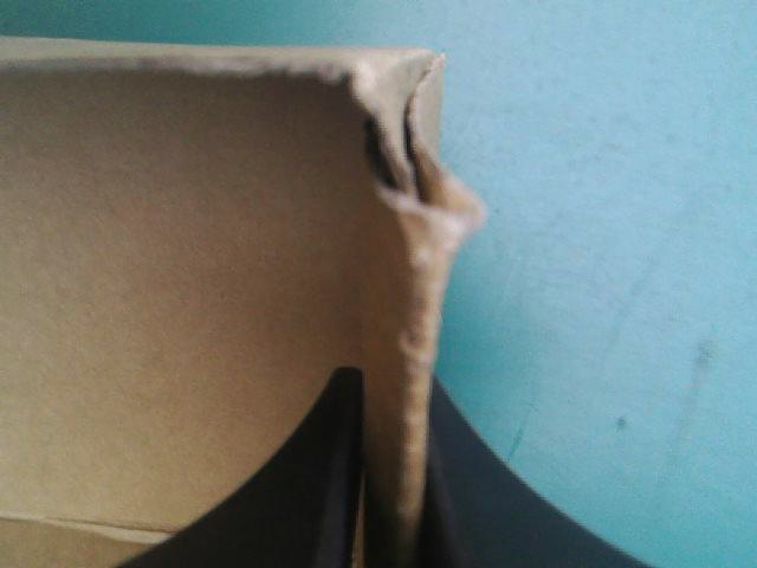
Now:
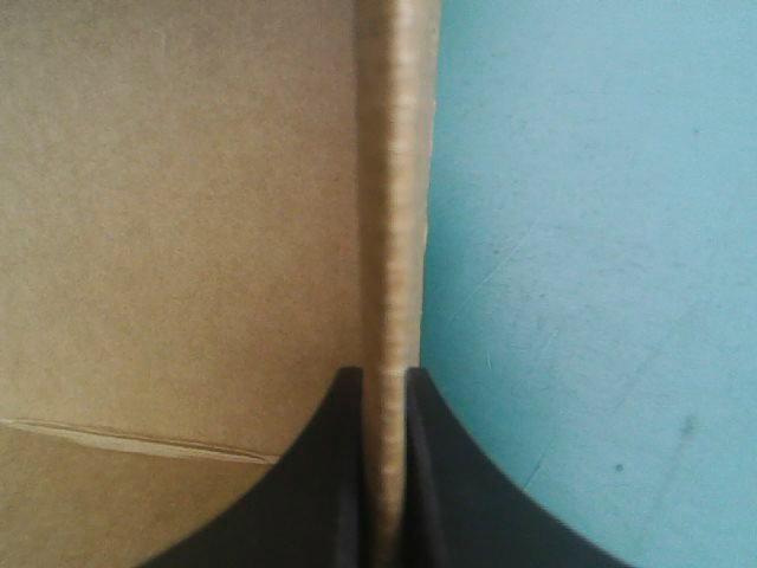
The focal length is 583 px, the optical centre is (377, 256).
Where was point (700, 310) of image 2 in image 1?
[706, 198]
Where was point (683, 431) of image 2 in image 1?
[697, 361]
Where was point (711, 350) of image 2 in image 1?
[724, 250]
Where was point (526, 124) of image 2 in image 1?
out of view
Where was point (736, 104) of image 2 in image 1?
out of view
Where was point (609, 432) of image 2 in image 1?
[604, 378]
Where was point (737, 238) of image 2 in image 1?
[746, 92]
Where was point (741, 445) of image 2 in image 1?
out of view
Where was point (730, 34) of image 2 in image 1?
out of view
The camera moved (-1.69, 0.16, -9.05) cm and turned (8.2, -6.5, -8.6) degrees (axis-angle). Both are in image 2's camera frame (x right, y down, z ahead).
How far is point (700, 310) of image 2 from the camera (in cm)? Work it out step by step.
Same point in image 1: (706, 198)
Lens distortion: small
Corrected for the turn = (706, 198) rotated by (-8.2, 6.5, 8.6) degrees = (799, 339)
Parallax in x = 799 − 700 = 99 px
Pixels from centre = 799 − 377 = 422 px
Depth = (focal length × move right − pixels from centre × move ahead) ÷ parallax = (583 × (-1.69) − 422 × (-9.05)) ÷ 99 = (-985.27 − (-3819.1)) ÷ 99 = 2833.83 ÷ 99 = 28.6 cm
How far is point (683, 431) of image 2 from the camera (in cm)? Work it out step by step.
Same point in image 1: (697, 361)
Lens distortion: small
Corrected for the turn = (697, 361) rotated by (-8.2, 6.5, 8.6) degrees = (778, 520)
Parallax in x = 778 − 683 = 95 px
Pixels from centre = 778 − 377 = 401 px
Depth = (focal length × move right − pixels from centre × move ahead) ÷ parallax = (583 × (-1.69) − 401 × (-9.05)) ÷ 95 = (-985.27 − (-3629.05)) ÷ 95 = 2643.78 ÷ 95 = 27.8 cm
